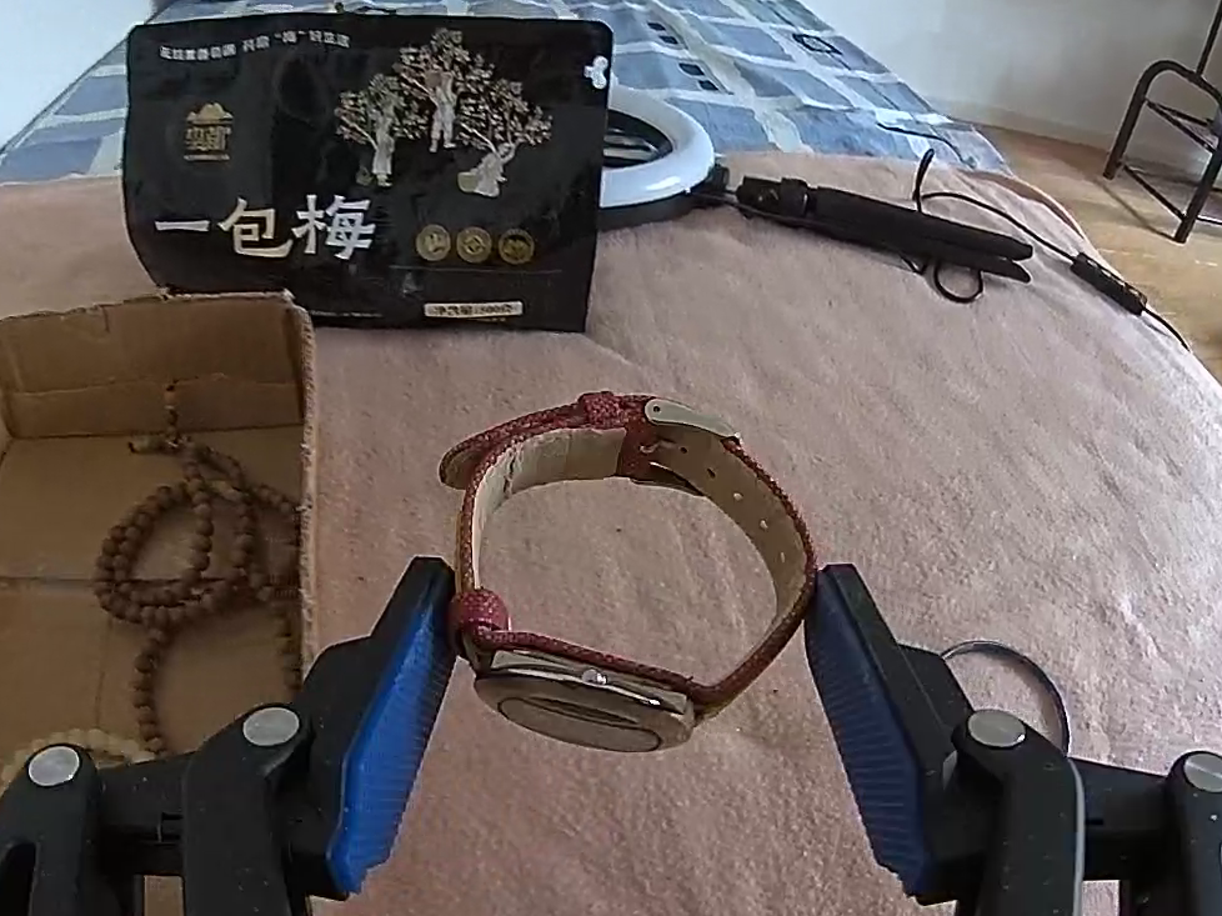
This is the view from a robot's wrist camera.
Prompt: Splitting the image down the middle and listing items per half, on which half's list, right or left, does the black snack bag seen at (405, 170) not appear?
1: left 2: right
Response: 2

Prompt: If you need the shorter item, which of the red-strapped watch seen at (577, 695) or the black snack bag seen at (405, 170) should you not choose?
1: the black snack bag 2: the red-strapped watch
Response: 1

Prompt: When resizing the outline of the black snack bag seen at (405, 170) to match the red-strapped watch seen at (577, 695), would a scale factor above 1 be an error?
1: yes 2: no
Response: 1

